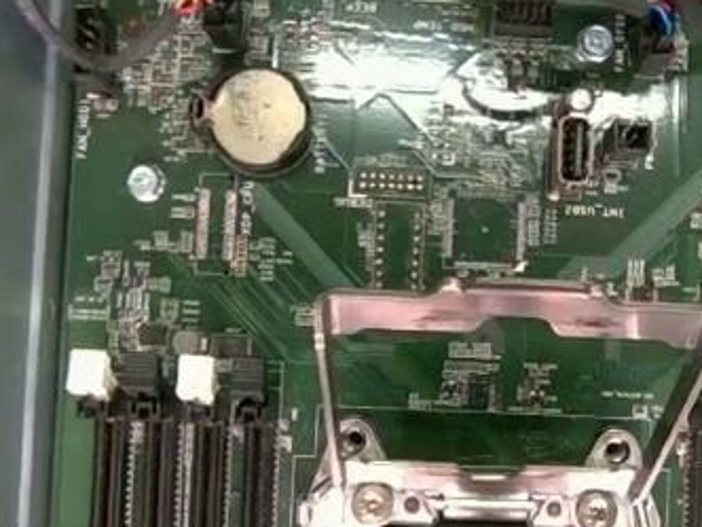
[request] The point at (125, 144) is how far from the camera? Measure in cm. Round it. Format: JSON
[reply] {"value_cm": 19}
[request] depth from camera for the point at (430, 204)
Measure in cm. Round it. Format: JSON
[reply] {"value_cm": 18}
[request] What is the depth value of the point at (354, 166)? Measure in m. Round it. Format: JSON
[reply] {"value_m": 0.18}
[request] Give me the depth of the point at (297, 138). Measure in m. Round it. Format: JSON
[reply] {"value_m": 0.18}
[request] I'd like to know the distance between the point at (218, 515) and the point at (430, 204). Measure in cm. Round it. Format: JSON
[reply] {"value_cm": 8}
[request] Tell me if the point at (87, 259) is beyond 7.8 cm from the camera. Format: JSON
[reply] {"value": true}
